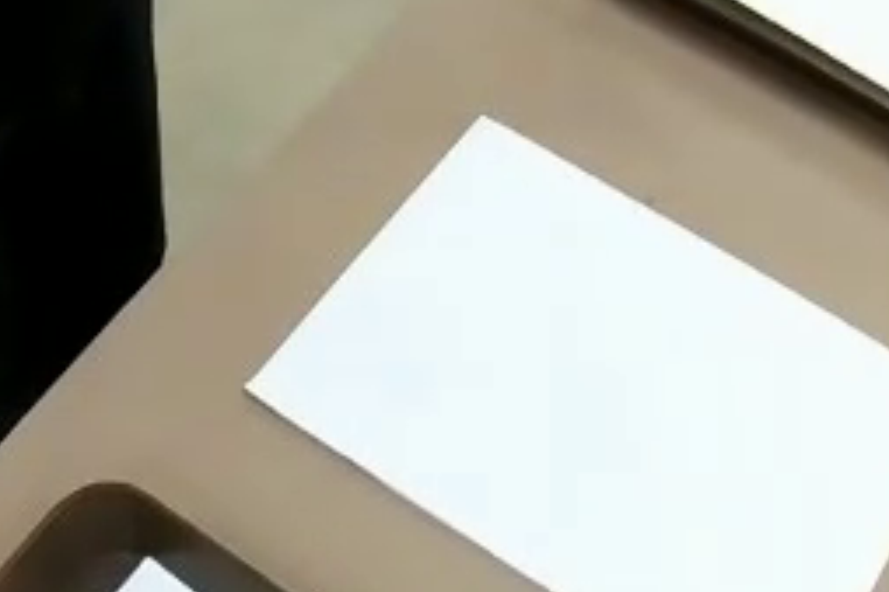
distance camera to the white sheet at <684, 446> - 59 centimeters.
